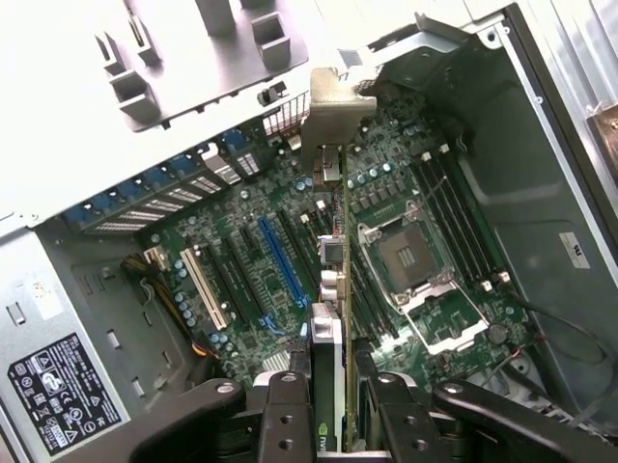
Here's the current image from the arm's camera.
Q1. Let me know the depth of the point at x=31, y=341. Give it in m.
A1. 0.238

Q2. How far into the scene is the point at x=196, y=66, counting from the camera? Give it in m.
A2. 0.400

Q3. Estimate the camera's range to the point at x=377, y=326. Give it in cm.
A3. 38.8

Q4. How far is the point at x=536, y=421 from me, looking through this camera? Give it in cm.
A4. 8.8

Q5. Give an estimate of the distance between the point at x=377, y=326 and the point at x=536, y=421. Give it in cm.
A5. 30.5

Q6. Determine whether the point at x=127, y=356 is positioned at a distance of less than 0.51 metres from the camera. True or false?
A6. true

